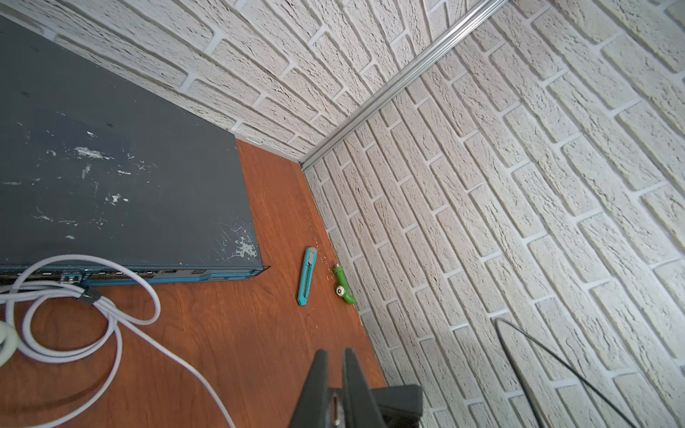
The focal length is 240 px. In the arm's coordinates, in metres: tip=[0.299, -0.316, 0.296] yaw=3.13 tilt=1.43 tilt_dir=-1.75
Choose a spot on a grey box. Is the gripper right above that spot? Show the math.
Grey box: pixel (143, 186)
Spot straight below the gripper: below the picture
Error right in the picture ~ -0.112 m
Error up in the picture ~ 0.228 m
Picture right, in the arm's axes = (cos(yaw), sin(yaw)) = (cos(3.13), sin(3.13)) = (-1.000, 0.012)
Picture up, in the arm's axes = (-sin(yaw), cos(yaw)) = (-0.012, -1.000)
Move = error right * picture right + error up * picture up = -0.112 * (-1.000, 0.012) + 0.228 * (-0.012, -1.000) = (0.109, -0.229) m
Target = tip + move = (0.299, -0.316) + (0.109, -0.229) = (0.408, -0.545) m
Distance to move = sqrt(0.109**2 + (-0.229)**2) = 0.254 m
Lined up (within 0.02 m)? 0.254 >= 0.02, so no
